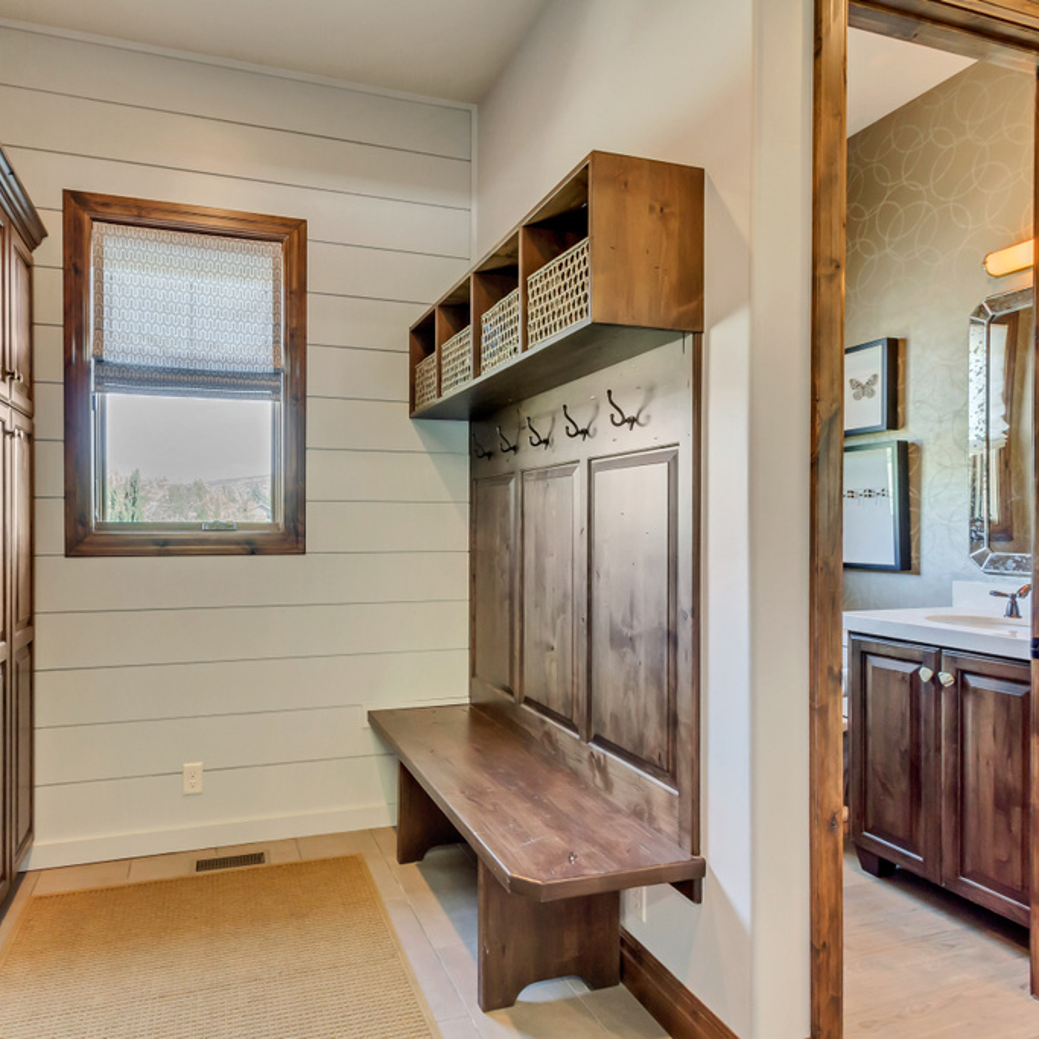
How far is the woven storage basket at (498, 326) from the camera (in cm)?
215.0
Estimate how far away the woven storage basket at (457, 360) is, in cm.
252.0
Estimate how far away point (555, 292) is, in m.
1.812
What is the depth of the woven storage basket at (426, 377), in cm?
284.8
